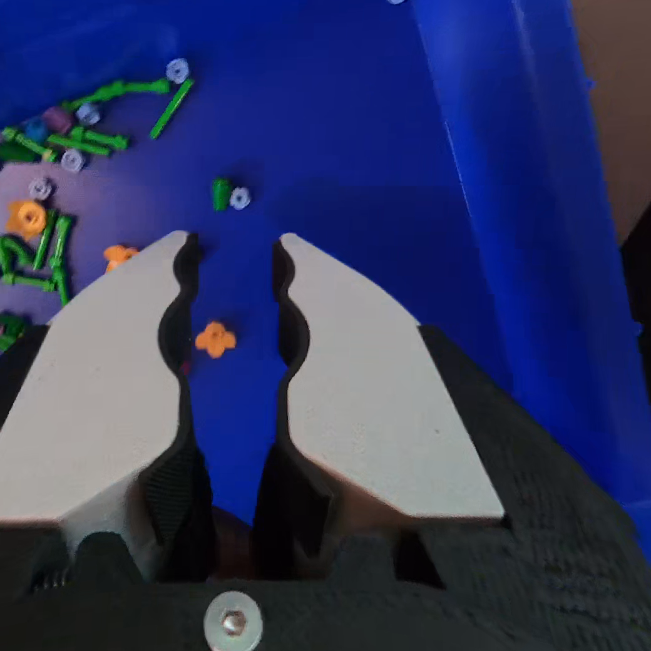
**Does the point at (77, 11) sit beyond the 20 cm mark from the camera?**
no

**Of the point at (569, 214) and the point at (208, 230), which lies nearer to the camera?**
the point at (569, 214)

**Please report how much more distance separates the camera from the point at (632, 191) than from the point at (169, 442). (in centimeters)**
13.8 cm

**Quick one: depth of the point at (501, 404) in centimeters?**
8.5 cm

**How far is the point at (632, 191) away from the point at (501, 404) in centimeters?**
16.3 cm

**How far away does the point at (283, 445) sit from the point where this was shot in centimeters?**
7.4 cm

